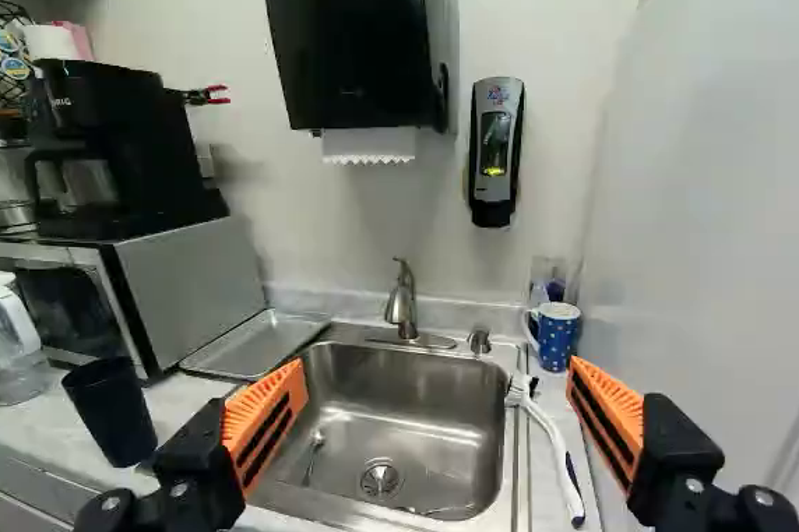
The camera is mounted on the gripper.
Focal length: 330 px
Q: Swinging the camera right or left: which one points it more away from the tapering black cup?
A: Right.
Q: Of right or left, which half of the picture contains the tapering black cup?
A: Left.
Q: After a left-right mirror of this image, would the flat metal tray located at 259,342 sit in the left or right half?
A: Right.
Q: To move the flat metal tray located at 259,342 farther from the frame's centre, would a right or left pan of the camera help?
A: Right.
